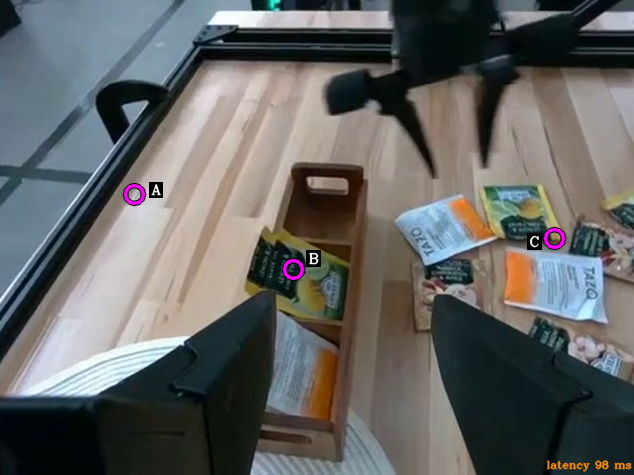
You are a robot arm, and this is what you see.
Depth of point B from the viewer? 341 mm
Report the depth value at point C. 404 mm
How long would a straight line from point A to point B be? 259 mm
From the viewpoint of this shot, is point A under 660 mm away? yes
